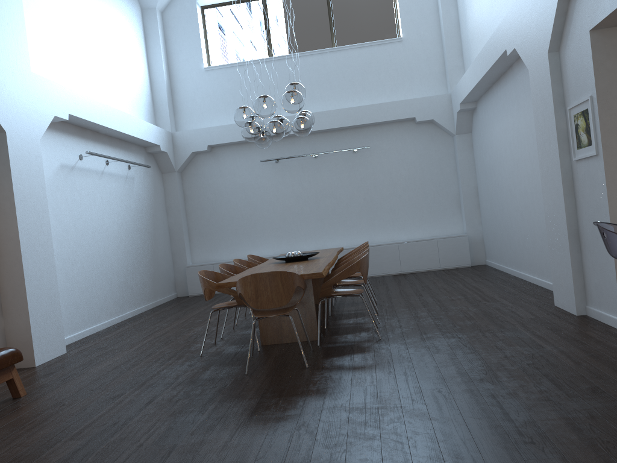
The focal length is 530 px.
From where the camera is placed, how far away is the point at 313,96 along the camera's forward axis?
10.9m

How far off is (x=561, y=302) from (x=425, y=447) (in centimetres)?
350

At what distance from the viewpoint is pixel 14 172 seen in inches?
227

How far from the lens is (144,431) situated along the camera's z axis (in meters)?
3.40

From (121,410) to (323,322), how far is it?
2889mm

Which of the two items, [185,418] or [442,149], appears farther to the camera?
[442,149]

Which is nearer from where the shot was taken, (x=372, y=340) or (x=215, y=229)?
(x=372, y=340)

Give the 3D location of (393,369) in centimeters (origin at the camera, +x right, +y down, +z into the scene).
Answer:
(65, 106, 410)

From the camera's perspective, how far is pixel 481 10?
852 centimetres

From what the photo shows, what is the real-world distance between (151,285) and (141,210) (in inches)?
54.5

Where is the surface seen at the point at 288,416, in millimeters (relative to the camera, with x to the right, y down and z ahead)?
(-127, 1163, 3366)

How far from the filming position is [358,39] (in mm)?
11067

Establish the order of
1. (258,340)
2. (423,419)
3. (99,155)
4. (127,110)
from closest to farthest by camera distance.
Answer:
1. (423,419)
2. (258,340)
3. (99,155)
4. (127,110)

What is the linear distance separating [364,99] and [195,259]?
15.7 feet

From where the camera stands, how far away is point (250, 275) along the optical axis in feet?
14.7

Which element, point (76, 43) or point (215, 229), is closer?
point (76, 43)

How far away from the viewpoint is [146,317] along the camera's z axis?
28.0 ft

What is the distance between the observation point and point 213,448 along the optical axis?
9.85ft

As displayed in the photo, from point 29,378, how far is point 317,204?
6.67m

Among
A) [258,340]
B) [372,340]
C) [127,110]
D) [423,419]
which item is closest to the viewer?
[423,419]

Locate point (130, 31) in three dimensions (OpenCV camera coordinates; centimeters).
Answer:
(-338, -379, 1015)

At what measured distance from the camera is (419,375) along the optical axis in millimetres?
3884

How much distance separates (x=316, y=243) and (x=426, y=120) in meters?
3.26
